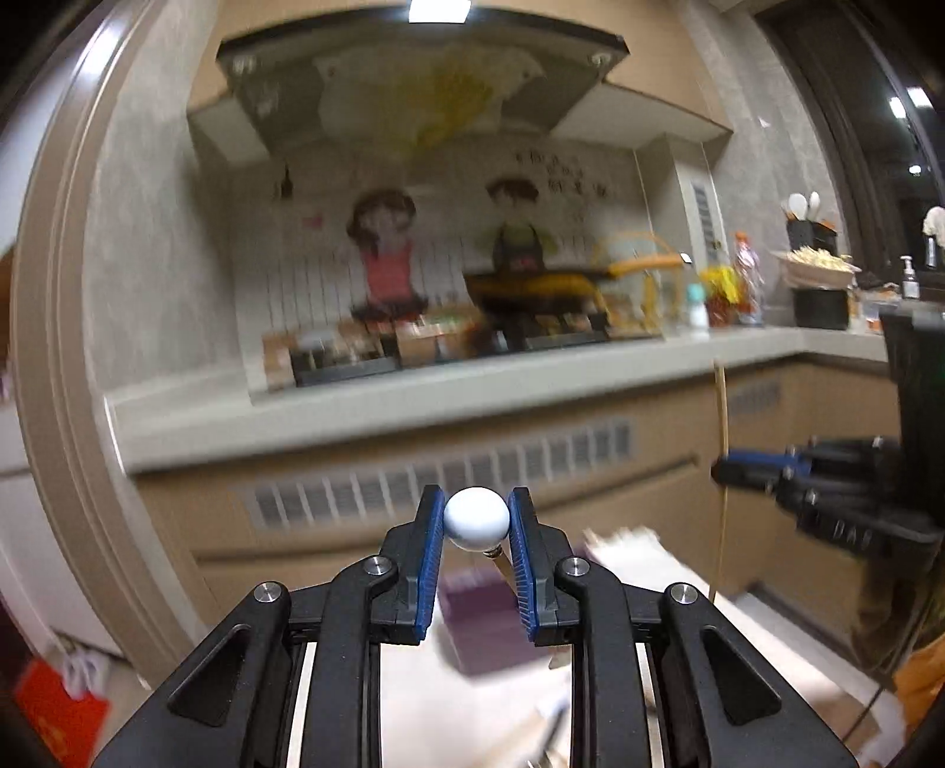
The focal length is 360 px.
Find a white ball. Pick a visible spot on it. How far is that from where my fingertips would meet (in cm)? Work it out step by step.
Where the fingertips would meet: at (473, 494), depth ≈ 13.1 cm
White ball: at (477, 513), depth ≈ 10.8 cm
Forward = object depth - fingertip depth = 10.8 - 13.1 = -2.3 cm
Right of the fingertips ≈ 0.1 cm
Down from the fingertips ≈ 0.0 cm
Total distance = √(forward² + right² + down²) = √((-2.3)² + 0.1² + 0.0²) = 2.3 cm
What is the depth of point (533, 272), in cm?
63.8
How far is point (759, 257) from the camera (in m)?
0.838
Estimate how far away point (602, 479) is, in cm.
53.2
